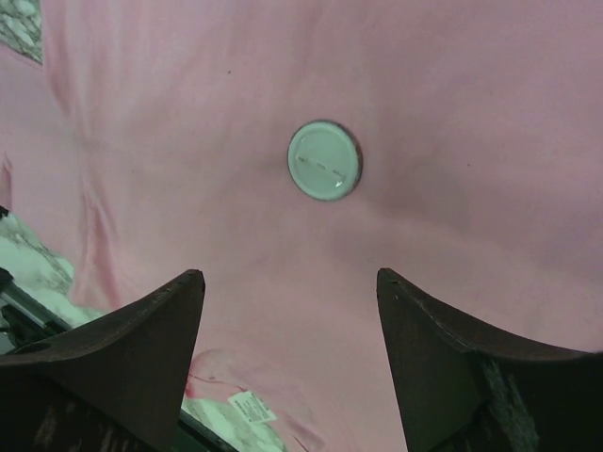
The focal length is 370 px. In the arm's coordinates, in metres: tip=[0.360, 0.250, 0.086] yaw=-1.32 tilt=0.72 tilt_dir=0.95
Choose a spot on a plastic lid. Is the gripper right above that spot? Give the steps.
Plastic lid: pixel (325, 160)
Where the gripper would land: (353, 227)
Error right in the image ≈ -0.015 m
Error up in the image ≈ 0.037 m
Image right, in the arm's axes = (cos(yaw), sin(yaw)) = (cos(-1.32), sin(-1.32)) = (0.248, -0.969)
Image up, in the arm's axes = (-sin(yaw), cos(yaw)) = (0.969, 0.248)
Move = error right · image right + error up · image up = -0.015 · (0.248, -0.969) + 0.037 · (0.969, 0.248) = (0.032, 0.024) m
Target = tip + move = (0.360, 0.250) + (0.032, 0.024) = (0.392, 0.274) m
Length of the move = √(0.032² + 0.024²) = 0.040 m
Lined up (within 0.02 m)? 0.040 ≥ 0.02, so no
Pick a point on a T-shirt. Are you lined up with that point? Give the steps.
T-shirt: pixel (467, 99)
Where the gripper would land: (353, 227)
Error right in the image ≈ 0.052 m
Error up in the image ≈ 0.067 m
Image right, in the arm's axes = (cos(yaw), sin(yaw)) = (cos(-1.32), sin(-1.32)) = (0.248, -0.969)
Image up, in the arm's axes = (-sin(yaw), cos(yaw)) = (0.969, 0.248)
Move = error right · image right + error up · image up = 0.052 · (0.248, -0.969) + 0.067 · (0.969, 0.248) = (0.078, -0.034) m
Target = tip + move = (0.360, 0.250) + (0.078, -0.034) = (0.438, 0.216) m
Length of the move = √(0.078² + (-0.034)²) = 0.085 m
Lined up (within 0.02 m)? 0.085 ≥ 0.02, so no
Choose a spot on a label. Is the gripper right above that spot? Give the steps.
Label: pixel (248, 404)
Where the gripper would land: (353, 227)
Error right in the image ≈ -0.088 m
Error up in the image ≈ -0.170 m
Image right, in the arm's axes = (cos(yaw), sin(yaw)) = (cos(-1.32), sin(-1.32)) = (0.248, -0.969)
Image up, in the arm's axes = (-sin(yaw), cos(yaw)) = (0.969, 0.248)
Move = error right · image right + error up · image up = -0.088 · (0.248, -0.969) + (-0.170) · (0.969, 0.248) = (-0.187, 0.043) m
Target = tip + move = (0.360, 0.250) + (-0.187, 0.043) = (0.173, 0.293) m
Length of the move = √((-0.187)² + 0.043²) = 0.192 m
Lined up (within 0.02 m)? 0.192 ≥ 0.02, so no
